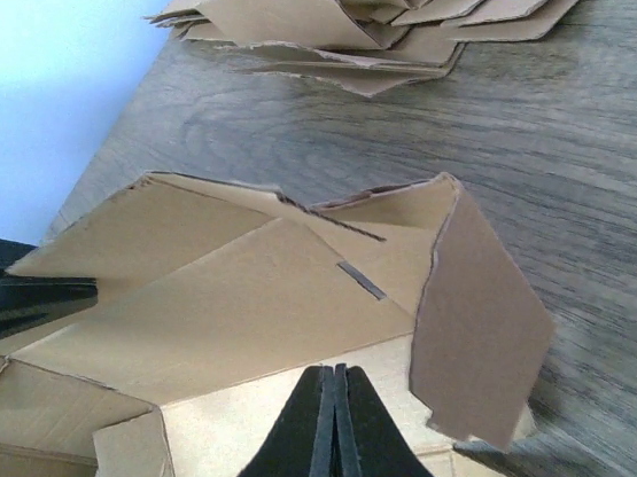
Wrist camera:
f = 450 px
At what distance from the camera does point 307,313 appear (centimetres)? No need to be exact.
The camera is 18 centimetres from point 307,313.
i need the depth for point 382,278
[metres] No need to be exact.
Looks like 0.16 metres.
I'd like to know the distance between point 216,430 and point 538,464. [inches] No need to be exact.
Close to 7 inches.
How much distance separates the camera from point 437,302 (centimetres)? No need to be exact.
Maybe 11 centimetres.
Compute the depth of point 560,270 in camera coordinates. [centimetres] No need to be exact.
The camera is 18 centimetres from point 560,270.
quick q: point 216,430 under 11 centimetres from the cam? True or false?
false
